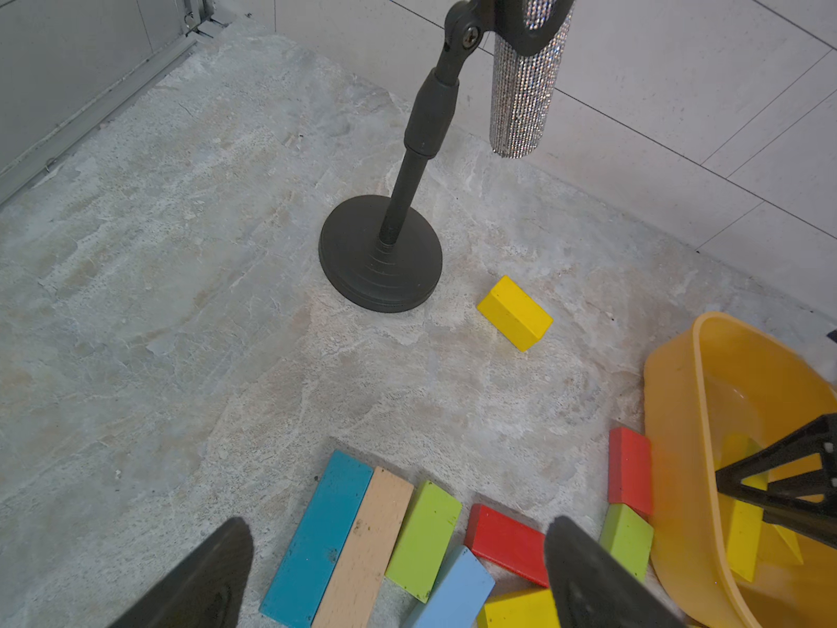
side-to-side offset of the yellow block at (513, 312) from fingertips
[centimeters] right 9.6 cm
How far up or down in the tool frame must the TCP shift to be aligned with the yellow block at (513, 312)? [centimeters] down 3.5 cm
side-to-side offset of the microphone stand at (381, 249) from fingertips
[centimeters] left 1.6 cm
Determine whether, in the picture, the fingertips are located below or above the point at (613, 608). above
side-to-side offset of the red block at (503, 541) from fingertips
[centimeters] right 6.8 cm
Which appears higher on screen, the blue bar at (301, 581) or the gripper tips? the gripper tips
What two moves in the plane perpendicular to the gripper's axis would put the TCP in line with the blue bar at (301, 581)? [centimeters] left 5.5 cm / down 11.5 cm
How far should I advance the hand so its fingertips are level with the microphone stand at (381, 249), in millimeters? about 226 mm
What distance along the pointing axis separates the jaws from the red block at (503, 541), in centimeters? about 8.4 cm
